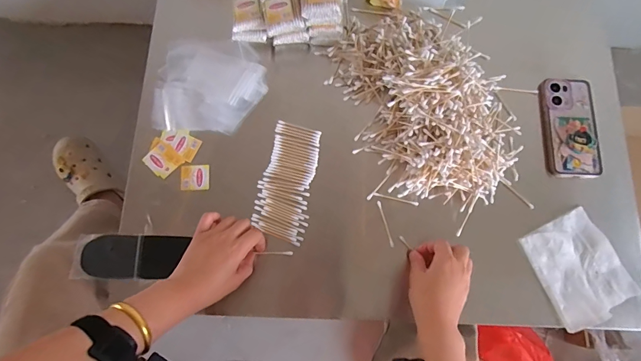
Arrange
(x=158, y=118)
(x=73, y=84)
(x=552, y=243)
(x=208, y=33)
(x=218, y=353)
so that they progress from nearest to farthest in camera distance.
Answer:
(x=552, y=243) < (x=158, y=118) < (x=208, y=33) < (x=218, y=353) < (x=73, y=84)

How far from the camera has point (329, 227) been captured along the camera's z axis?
911mm

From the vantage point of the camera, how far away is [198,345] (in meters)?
0.902

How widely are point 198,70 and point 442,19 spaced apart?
16.28 inches

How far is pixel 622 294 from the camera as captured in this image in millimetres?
513

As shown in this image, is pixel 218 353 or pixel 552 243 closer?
pixel 552 243

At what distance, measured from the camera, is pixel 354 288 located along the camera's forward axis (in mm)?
881

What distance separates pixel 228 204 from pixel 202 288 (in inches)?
5.96

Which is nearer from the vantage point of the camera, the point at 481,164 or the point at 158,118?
the point at 481,164

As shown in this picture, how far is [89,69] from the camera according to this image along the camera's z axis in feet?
3.804

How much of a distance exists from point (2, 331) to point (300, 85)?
1.732 ft

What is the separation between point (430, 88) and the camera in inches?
20.13

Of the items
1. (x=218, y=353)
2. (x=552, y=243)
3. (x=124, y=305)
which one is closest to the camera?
(x=124, y=305)

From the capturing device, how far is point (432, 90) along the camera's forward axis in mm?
513

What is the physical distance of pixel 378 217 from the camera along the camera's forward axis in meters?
0.880

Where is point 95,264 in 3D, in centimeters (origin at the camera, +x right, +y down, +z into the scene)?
(-32.9, 12.3, 53.7)

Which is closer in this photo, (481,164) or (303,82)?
(481,164)

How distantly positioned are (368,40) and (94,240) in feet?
1.714

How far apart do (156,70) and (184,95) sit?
0.270 ft

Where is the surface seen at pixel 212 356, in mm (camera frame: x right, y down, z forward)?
(-268, 436, 907)

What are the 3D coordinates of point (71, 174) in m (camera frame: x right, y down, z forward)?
(-0.593, -0.015, 0.878)

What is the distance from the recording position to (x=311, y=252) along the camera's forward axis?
920 mm

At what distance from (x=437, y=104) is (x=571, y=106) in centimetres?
24.4
